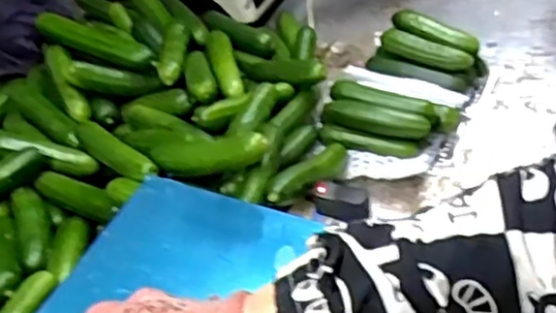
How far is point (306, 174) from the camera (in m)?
0.659
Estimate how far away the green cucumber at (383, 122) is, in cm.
71.9
